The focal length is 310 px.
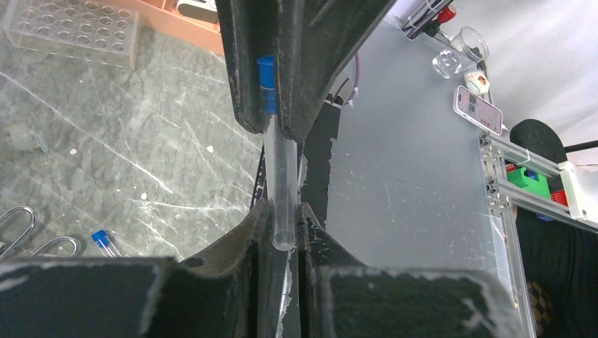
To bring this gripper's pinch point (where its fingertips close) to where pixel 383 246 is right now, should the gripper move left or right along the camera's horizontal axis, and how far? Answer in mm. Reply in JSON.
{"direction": "right", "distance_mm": 145}

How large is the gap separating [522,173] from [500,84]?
60.8 centimetres

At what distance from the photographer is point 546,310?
27.99 inches

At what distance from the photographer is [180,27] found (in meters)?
0.45

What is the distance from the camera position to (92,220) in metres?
0.34

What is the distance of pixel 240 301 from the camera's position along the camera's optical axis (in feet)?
0.21

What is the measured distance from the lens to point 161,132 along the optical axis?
40.7 centimetres

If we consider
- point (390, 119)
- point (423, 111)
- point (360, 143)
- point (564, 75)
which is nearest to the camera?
point (360, 143)

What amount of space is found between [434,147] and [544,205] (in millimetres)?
331

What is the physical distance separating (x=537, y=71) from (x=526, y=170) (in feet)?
1.94

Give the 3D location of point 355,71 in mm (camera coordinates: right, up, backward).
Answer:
(114, 198, -604)

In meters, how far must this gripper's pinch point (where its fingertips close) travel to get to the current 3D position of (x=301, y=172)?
0.32

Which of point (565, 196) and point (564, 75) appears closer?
point (565, 196)

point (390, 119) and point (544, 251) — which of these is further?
point (544, 251)

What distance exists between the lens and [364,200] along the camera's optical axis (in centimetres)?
50.4

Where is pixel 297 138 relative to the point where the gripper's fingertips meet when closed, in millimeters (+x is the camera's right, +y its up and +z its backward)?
(6, 29, 46)

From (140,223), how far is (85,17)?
283 mm

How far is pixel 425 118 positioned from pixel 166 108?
509 mm

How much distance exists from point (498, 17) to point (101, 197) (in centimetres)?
108.7

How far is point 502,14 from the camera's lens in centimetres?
87.2

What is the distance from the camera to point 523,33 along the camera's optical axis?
0.94 metres

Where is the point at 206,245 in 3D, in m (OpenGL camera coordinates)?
(-0.116, -0.094, -0.382)

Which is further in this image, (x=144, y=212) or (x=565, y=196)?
(x=565, y=196)

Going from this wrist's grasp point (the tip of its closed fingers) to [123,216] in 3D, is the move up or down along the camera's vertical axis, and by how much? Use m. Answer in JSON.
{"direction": "down", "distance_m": 0.036}

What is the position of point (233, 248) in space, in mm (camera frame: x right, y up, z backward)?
(-18, -22, -87)

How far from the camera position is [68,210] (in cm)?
33.4

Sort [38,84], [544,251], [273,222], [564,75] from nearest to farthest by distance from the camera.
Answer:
[273,222] < [38,84] < [544,251] < [564,75]
